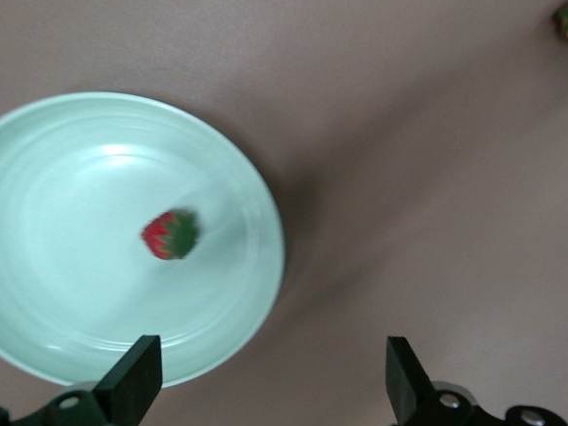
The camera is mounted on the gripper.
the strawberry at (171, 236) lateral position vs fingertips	7 centimetres left
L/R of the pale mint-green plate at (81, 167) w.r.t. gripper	left
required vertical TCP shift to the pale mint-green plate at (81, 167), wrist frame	8 centimetres up
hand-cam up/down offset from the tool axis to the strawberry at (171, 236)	4 centimetres up
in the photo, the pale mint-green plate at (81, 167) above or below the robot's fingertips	above
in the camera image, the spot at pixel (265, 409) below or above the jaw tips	below
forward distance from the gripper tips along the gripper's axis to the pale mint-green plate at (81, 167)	7 centimetres
